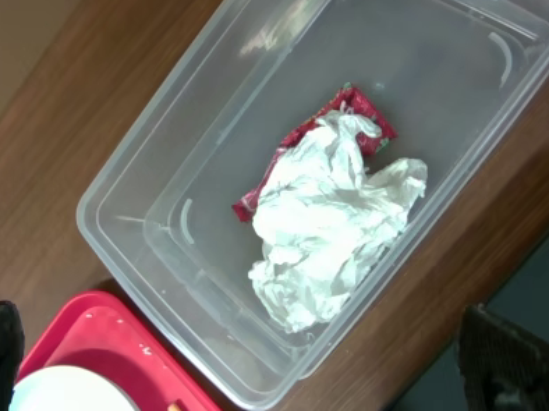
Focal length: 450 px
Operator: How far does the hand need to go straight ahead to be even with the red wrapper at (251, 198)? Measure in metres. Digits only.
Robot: 0.241
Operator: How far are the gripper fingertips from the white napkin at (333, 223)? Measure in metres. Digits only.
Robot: 0.225
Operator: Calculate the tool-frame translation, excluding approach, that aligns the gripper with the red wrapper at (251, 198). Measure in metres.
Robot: 0.009 right and 0.106 down
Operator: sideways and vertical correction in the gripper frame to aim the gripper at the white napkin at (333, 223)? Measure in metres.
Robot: 0.064 right and 0.098 down
